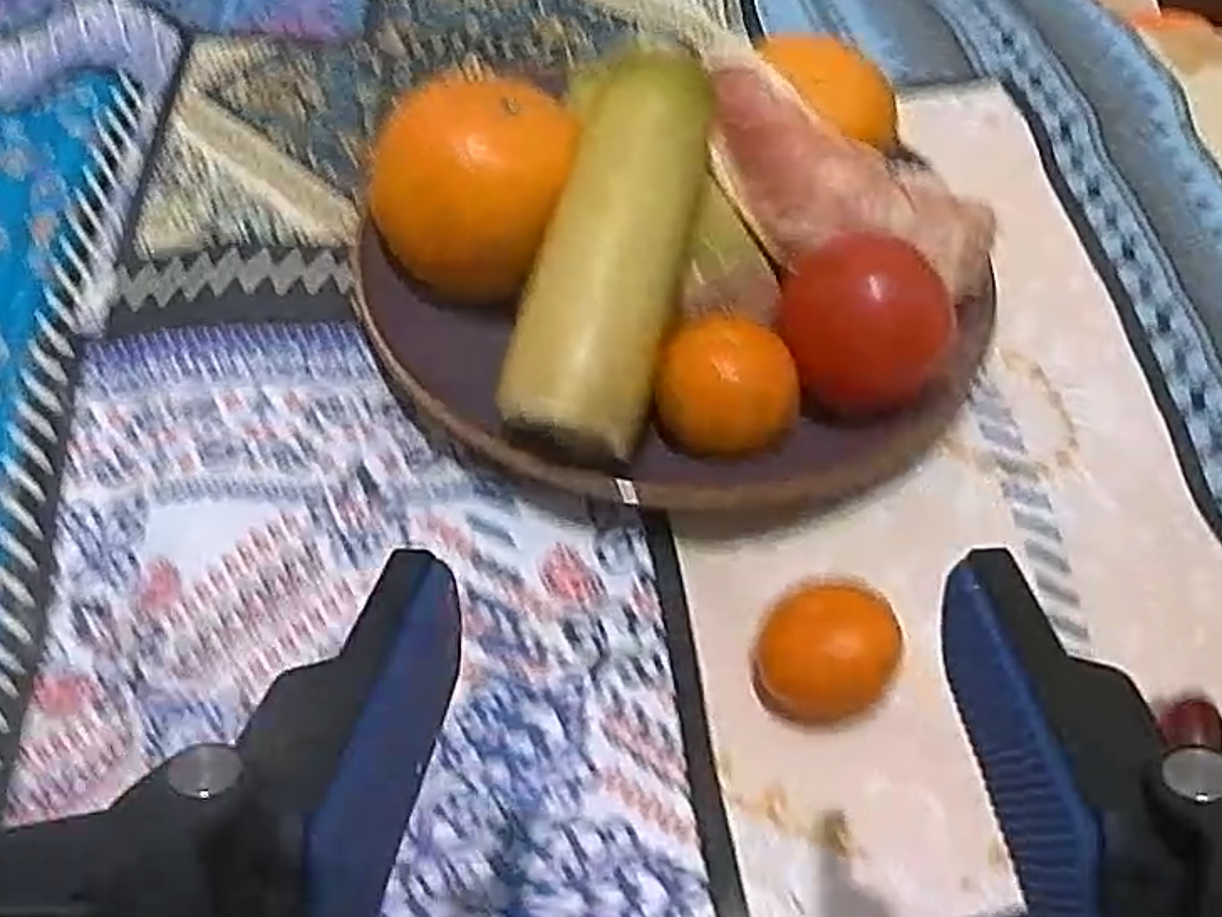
- Does the small orange near <830, 637> fall inside the right half of the frame? Answer in JSON.
- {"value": "yes"}
- In a y-up frame laid over the photo, is the y component of the offset vector from the large orange near <475, 153> toward the red tomato near <867, 321> negative or positive? Answer in JSON.
- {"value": "negative"}
- If the items were numbered upward starting from the bottom of the picture, which of the small orange near <830, 637> or the large orange near <475, 153> gets the larger number? Answer in JSON.
- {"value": "the large orange"}
- Sweeping a vertical line from the image's left edge toward its right, would it reach the large orange near <475, 153> before the red tomato near <867, 321>? Answer in JSON.
- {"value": "yes"}
- Scanning the photo from its left edge to its right, does the centre come after or before the small orange near <830, 637>? Answer in JSON.
- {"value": "before"}
